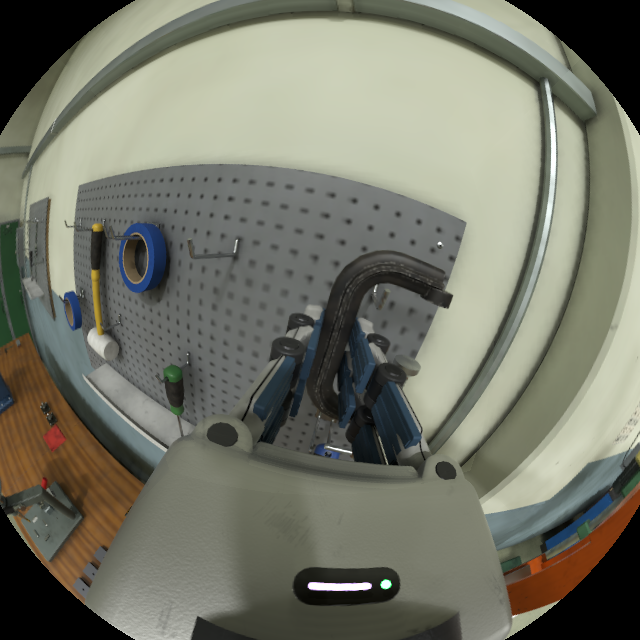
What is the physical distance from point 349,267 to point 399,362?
77 millimetres

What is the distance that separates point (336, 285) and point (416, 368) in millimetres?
84

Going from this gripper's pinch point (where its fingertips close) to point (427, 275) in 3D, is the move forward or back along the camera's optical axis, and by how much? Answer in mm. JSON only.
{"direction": "back", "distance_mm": 18}

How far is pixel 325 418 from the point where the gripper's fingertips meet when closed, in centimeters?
21.8

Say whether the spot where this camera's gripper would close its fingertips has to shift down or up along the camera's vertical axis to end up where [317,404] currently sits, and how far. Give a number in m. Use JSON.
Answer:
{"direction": "down", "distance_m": 0.047}

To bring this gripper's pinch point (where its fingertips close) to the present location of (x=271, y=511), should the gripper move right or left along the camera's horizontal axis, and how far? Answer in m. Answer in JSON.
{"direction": "left", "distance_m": 0.016}

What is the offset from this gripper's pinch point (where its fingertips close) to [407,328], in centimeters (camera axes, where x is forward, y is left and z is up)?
(10.9, -9.9, 1.2)

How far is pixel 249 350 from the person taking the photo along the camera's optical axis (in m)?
0.308

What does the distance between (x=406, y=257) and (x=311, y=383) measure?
0.376 ft

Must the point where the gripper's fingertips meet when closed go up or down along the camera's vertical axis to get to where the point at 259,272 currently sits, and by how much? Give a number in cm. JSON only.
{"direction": "up", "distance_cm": 8.2}

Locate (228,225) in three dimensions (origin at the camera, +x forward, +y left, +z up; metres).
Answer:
(0.252, 0.118, 0.122)

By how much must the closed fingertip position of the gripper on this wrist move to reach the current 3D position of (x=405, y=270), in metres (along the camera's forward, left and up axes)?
(-0.021, -0.044, 0.053)

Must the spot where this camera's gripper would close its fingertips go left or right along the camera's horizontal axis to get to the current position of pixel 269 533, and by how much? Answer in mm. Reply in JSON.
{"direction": "left", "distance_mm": 16}

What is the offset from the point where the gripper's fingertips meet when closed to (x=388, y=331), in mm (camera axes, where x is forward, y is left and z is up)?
(115, -76, 9)

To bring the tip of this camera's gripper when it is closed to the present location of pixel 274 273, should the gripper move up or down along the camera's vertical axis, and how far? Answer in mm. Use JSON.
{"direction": "up", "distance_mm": 79}

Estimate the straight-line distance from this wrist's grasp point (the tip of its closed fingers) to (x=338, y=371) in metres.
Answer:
0.024

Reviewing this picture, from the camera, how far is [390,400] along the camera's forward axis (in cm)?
8.1

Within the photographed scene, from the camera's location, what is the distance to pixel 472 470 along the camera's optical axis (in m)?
0.302

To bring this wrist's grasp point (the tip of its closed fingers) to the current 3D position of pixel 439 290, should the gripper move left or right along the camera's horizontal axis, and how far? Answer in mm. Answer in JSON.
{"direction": "right", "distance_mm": 69}

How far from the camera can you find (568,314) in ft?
0.641
